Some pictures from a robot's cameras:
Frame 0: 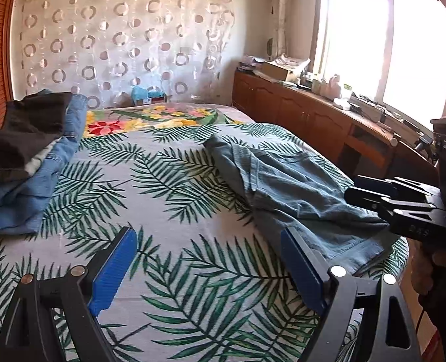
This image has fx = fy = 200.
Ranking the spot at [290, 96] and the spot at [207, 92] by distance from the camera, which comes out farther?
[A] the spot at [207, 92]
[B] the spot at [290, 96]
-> A
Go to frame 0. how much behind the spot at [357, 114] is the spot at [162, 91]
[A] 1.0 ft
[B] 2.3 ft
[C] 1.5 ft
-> B
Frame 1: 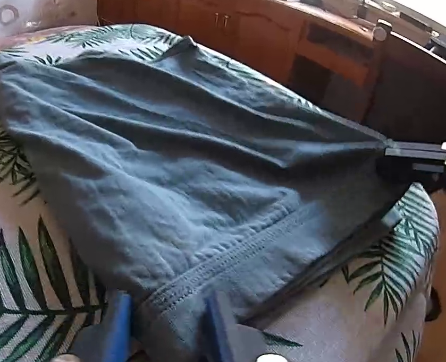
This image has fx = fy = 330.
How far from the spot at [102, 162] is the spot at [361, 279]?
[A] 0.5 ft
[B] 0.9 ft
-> A
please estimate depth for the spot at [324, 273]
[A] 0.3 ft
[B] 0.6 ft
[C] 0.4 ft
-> B
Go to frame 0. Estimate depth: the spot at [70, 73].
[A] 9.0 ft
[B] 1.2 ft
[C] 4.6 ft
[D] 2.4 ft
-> C
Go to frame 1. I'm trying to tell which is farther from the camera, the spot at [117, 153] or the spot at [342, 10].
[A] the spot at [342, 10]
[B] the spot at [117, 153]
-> A
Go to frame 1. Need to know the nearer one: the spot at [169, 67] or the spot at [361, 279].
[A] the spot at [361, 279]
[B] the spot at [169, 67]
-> A
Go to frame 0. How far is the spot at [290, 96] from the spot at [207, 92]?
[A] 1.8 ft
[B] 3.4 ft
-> B
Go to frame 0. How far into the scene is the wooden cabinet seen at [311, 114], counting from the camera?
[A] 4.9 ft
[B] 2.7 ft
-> A
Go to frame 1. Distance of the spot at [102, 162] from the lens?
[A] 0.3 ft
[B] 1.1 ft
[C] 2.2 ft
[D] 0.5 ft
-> D
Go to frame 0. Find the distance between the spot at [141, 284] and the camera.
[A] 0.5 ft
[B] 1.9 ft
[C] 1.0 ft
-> A
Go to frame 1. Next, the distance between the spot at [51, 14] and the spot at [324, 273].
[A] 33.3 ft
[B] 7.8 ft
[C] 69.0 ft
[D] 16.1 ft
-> B
